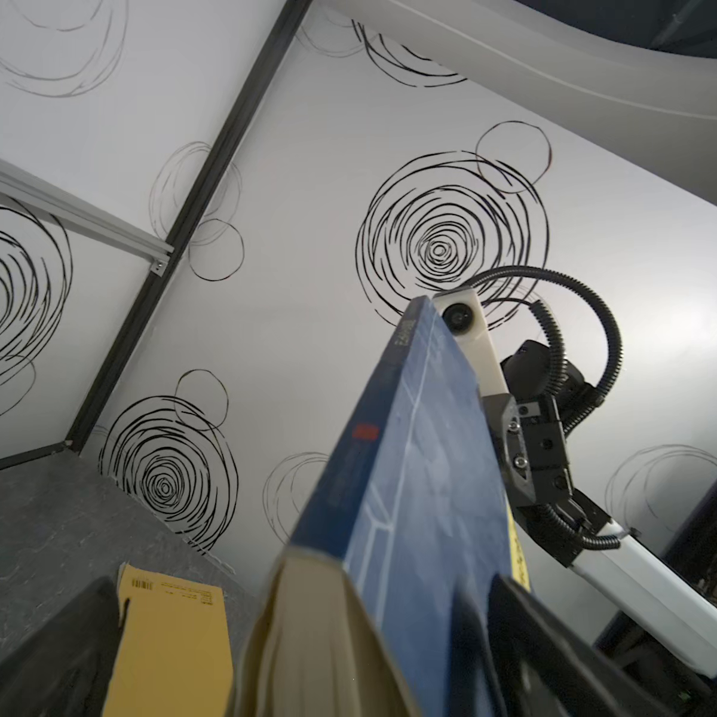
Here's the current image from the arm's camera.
Question for the scene: gripper goes 2 centimetres ahead in its facing direction — is the navy blue book @ (414, 419) still beyond it?
Yes.

Looking down from my wrist, is the navy blue book @ (414, 419) off to my left?
No.

